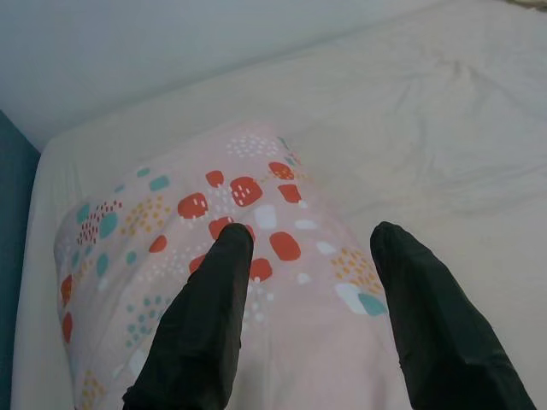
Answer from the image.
Need to know if the surface at (219, 314) is further from the camera than the surface at (40, 234).
(A) Yes
(B) No
B

Calculate the distance from the surface at (40, 234) to the surface at (455, 353).
(A) 69 centimetres
(B) 40 centimetres
A

Please tell me the depth of the surface at (455, 353) as seen from the camera.
(A) 11 centimetres
(B) 6 centimetres
(C) 4 centimetres
(D) 2 centimetres
B

